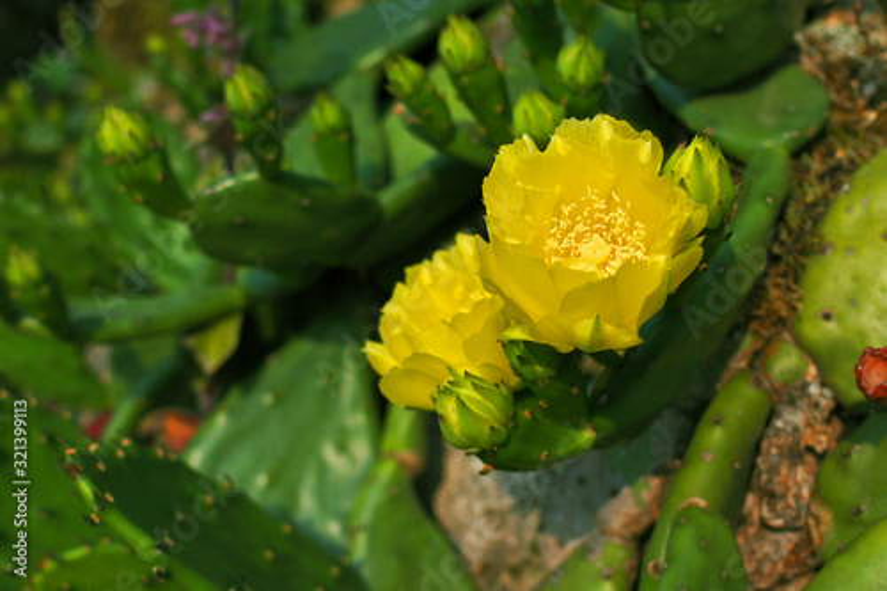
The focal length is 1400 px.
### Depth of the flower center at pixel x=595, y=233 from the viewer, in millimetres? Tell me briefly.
Somewhere near 424 mm.

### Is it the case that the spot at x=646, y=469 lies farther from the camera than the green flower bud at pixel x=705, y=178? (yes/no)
Yes

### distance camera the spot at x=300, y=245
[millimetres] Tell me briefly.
604 mm from the camera.

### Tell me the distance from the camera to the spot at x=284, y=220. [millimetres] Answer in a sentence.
It's 586 mm away.

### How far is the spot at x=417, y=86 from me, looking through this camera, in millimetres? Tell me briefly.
Approximately 554 mm.

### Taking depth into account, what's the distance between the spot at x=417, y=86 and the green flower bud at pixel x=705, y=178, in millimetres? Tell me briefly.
Best guess: 165 mm.

